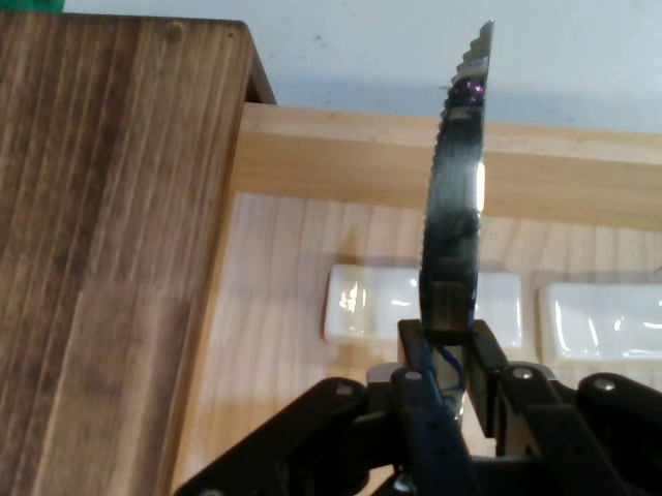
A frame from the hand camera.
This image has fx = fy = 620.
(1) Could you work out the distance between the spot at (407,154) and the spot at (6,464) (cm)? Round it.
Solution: 21 cm.
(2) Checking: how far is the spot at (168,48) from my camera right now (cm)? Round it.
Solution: 29 cm.
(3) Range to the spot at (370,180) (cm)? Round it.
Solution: 33 cm.
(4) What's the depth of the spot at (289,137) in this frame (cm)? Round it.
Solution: 30 cm.
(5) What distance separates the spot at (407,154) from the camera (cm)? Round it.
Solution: 30 cm.
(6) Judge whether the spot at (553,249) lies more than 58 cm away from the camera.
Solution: Nope.
